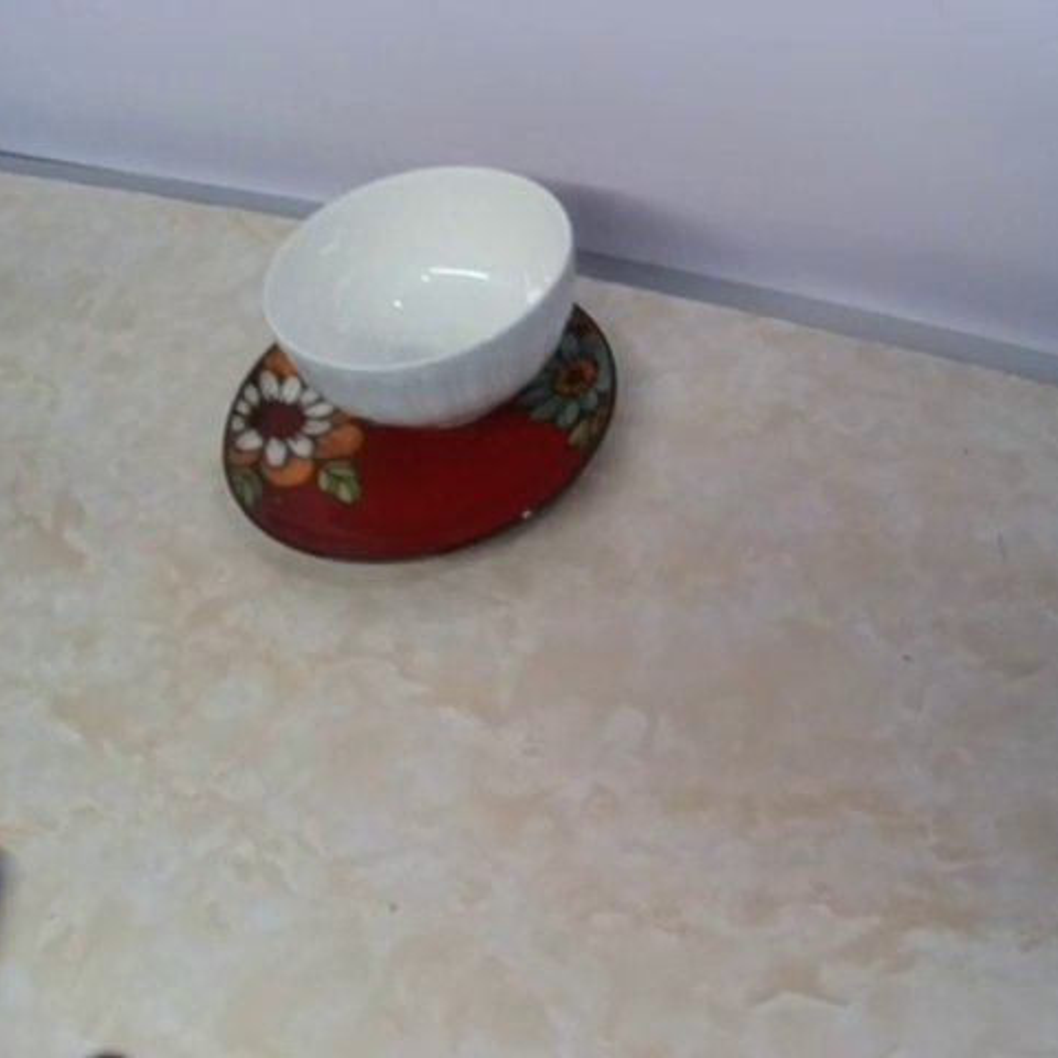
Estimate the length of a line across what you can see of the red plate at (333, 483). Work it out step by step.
Real size: about 15.4 cm
Opposite edges: (225, 466), (610, 419)
Size in pixels = sqrt((610 - 225)^2 + (466 - 419)^2) = 388 px
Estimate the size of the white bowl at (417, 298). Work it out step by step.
Real size: about 11.7 cm
Opposite edges: (263, 296), (571, 296)
Size in pixels = 571 - 263 = 308 px
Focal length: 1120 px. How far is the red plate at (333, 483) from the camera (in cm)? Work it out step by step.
Distance from the camera = focal length * real size / size in pixels = 1120 * 15.4 / 388 = 44.5 cm
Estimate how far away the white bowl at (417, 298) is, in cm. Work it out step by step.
Distance from the camera = focal length * real size / size in pixels = 1120 * 11.7 / 308 = 42.5 cm
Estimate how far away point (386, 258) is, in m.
0.446
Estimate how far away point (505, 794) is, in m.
0.353
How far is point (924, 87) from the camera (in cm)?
40.1
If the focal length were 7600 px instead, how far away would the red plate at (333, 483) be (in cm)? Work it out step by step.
Distance from the camera = focal length * real size / size in pixels = 7600 * 15.4 / 388 = 301.6 cm
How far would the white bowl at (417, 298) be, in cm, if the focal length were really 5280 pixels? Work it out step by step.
Distance from the camera = focal length * real size / size in pixels = 5280 * 11.7 / 308 = 200.6 cm
